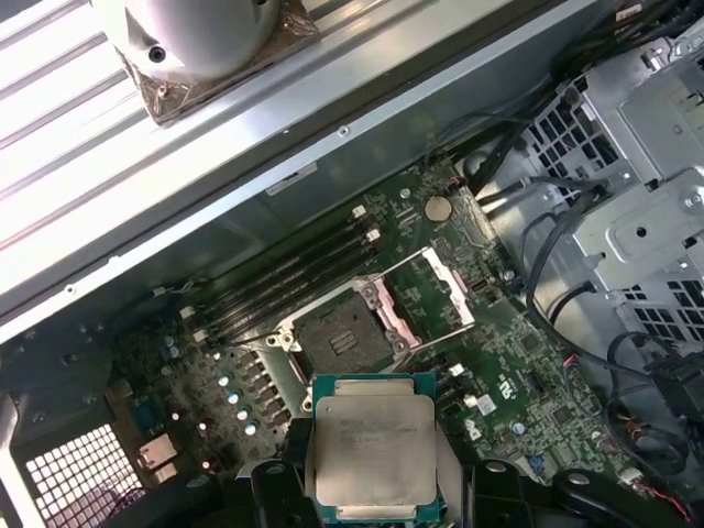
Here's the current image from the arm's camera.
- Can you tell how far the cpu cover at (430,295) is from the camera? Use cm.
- 33.3 centimetres, roughly.
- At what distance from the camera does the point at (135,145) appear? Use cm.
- 37.4 centimetres from the camera.
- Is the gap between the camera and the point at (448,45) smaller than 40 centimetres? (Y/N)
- Y
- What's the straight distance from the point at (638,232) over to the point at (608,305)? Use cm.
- Looks like 11.0 centimetres.
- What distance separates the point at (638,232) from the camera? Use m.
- 0.252 metres from the camera.
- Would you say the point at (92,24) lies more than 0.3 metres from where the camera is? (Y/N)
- Y
